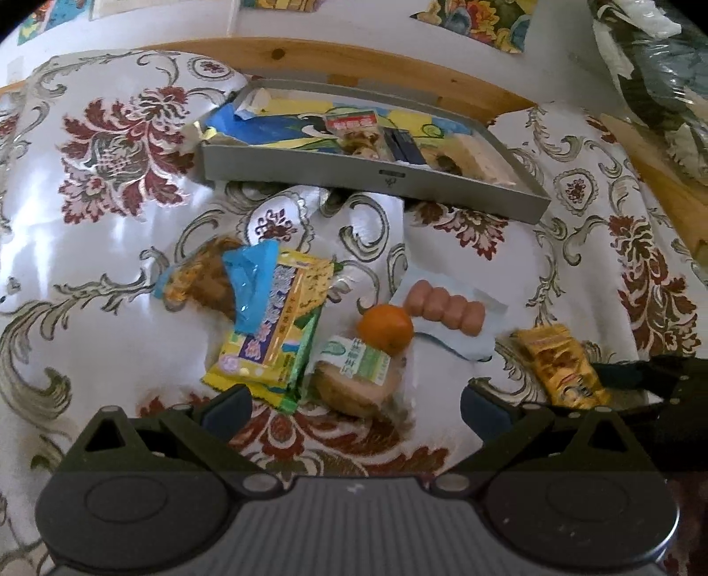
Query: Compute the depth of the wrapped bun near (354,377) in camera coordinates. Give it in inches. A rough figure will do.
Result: I'd estimate 7 inches.
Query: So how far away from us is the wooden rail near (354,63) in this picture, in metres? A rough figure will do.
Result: The depth is 0.41 metres.
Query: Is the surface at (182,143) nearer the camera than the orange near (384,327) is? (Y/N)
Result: N
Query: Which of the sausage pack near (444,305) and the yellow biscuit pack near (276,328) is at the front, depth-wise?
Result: The yellow biscuit pack, I think.
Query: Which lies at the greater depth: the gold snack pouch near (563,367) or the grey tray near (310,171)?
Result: That's the grey tray.
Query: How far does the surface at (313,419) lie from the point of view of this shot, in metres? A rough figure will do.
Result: It's about 0.18 metres away.
